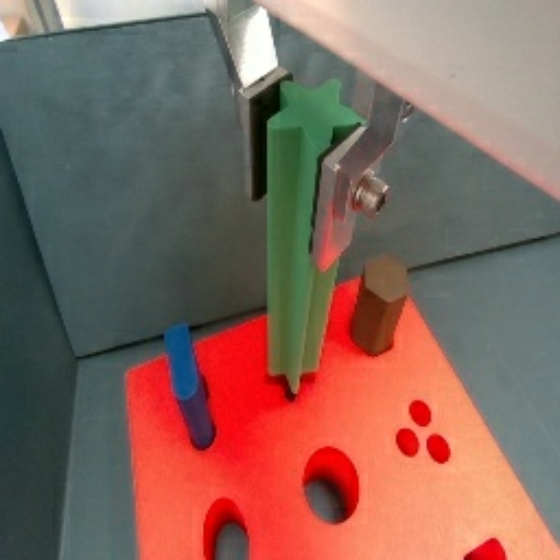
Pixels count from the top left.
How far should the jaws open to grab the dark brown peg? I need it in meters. 0.029 m.
